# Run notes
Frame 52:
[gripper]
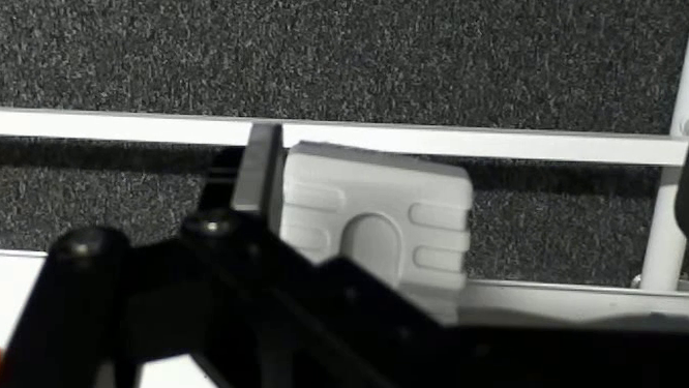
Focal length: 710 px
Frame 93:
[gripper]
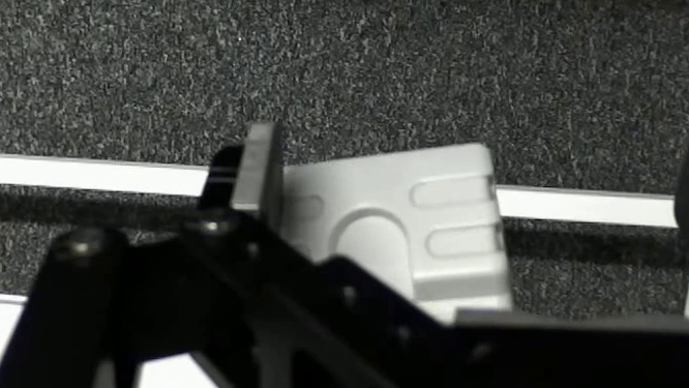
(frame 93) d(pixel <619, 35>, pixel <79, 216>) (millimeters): 701
